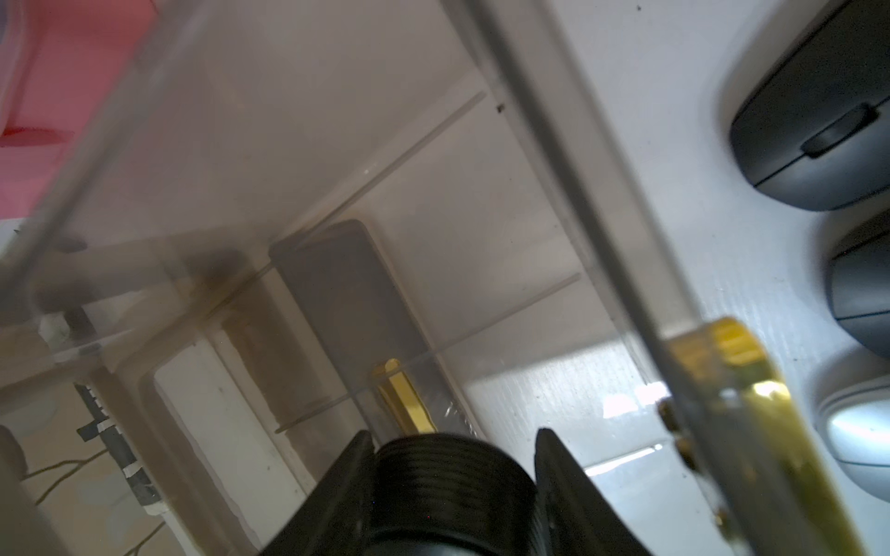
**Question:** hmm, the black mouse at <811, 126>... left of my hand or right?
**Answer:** Right.

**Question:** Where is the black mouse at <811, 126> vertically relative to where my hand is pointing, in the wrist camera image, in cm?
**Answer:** 8.3 centimeters up.

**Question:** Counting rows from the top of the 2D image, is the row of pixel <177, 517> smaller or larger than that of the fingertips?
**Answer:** Larger.

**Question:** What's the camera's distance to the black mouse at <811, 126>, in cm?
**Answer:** Approximately 10.7 centimeters.

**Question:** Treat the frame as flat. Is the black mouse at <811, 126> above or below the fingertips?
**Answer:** Above.

